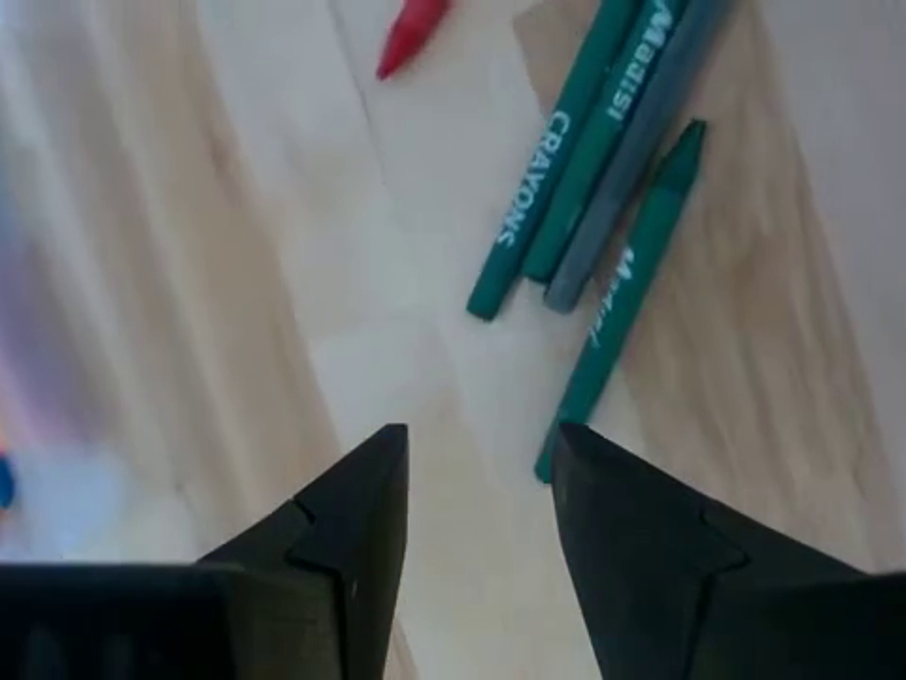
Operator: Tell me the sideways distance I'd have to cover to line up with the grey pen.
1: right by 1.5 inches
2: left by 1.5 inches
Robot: 1
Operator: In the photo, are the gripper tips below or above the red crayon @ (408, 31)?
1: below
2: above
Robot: 1
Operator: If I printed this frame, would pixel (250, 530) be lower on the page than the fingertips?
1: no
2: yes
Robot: 2
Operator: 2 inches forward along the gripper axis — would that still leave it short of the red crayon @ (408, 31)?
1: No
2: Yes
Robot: 2
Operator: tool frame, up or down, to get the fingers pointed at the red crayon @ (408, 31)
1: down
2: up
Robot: 2
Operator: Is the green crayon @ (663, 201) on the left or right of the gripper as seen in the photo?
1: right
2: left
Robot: 1
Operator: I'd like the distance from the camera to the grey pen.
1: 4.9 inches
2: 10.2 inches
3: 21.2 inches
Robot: 1
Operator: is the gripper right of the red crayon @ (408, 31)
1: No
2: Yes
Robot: 2
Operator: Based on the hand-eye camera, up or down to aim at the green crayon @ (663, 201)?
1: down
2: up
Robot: 2
